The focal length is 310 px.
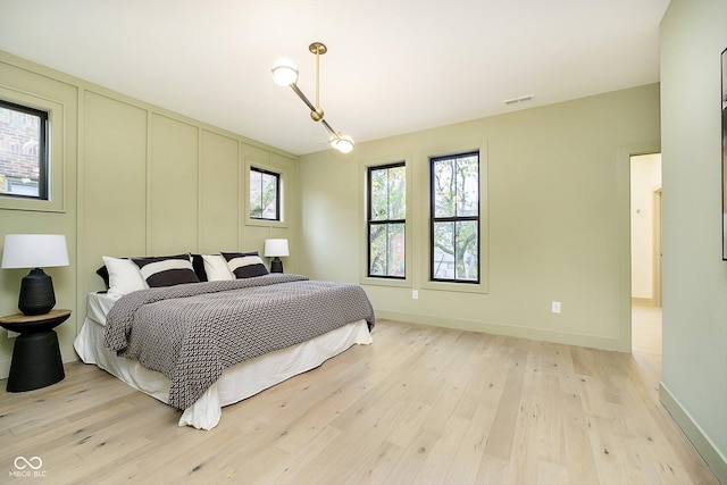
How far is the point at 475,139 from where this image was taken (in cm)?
385

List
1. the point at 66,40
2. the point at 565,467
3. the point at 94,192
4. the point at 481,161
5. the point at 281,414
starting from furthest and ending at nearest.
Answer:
the point at 481,161 > the point at 94,192 > the point at 66,40 > the point at 281,414 > the point at 565,467

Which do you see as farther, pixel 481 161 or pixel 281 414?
pixel 481 161

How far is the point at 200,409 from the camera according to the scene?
1849 mm

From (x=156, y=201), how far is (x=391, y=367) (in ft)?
10.00

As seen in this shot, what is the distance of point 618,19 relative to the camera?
2.15m

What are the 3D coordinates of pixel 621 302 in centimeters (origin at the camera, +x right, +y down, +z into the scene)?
(252, 59, 306)

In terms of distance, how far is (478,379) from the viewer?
247cm

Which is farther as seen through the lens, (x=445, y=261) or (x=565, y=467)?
(x=445, y=261)

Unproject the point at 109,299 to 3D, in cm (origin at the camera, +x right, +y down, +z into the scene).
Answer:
(-210, 47, 260)

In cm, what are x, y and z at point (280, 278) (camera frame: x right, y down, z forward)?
(-91, 40, 342)

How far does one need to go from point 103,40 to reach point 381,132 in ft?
9.65

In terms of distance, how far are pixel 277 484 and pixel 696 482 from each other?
1878 mm

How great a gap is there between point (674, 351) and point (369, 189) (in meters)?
3.70

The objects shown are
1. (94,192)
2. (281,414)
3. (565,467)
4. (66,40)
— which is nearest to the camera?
(565,467)

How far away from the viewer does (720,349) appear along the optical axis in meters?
1.46

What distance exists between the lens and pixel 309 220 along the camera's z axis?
17.2ft

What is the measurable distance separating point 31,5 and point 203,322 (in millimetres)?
2344

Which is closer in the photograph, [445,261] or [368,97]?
[368,97]

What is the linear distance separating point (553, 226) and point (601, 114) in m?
1.20

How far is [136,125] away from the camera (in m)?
3.29

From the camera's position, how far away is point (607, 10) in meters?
2.07

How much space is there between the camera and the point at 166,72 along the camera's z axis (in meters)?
2.78
